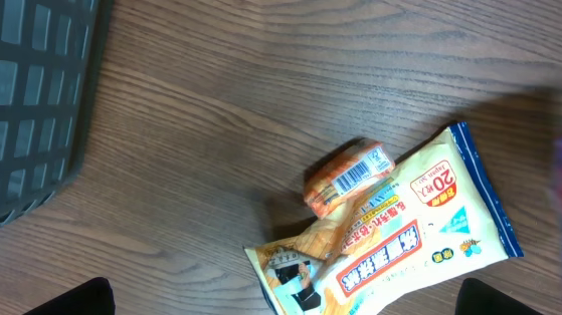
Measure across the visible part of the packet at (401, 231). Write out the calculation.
Physical span ≈ 22.1 cm
Opposite edges: (266, 298), (490, 188)
Span in the image = √((490 − 266)² + (298 − 188)²) = 250 px
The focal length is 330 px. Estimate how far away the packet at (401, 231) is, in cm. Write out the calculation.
Depth = focal length × physical span / span in the image = 330 × 22.1 / 250 = 29.2 cm
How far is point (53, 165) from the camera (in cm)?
26.2
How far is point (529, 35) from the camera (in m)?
0.27
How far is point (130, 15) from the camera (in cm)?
29.1
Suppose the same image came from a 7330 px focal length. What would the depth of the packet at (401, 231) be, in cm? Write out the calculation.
Depth = focal length × physical span / span in the image = 7330 × 22.1 / 250 = 648.0 cm
